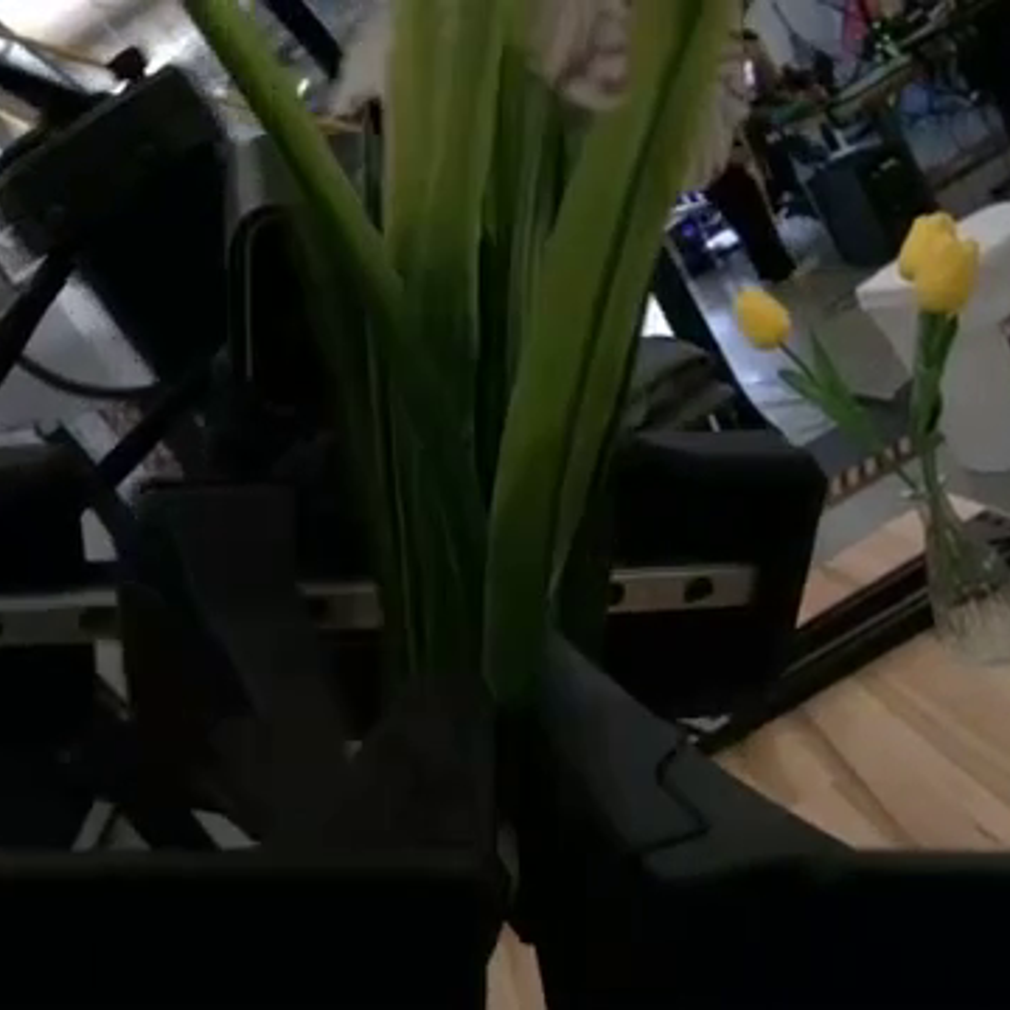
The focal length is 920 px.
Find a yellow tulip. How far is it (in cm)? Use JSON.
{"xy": [952, 265], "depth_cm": 55.8}
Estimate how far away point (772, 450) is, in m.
0.19
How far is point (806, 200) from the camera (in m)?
4.66
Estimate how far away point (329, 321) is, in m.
0.11
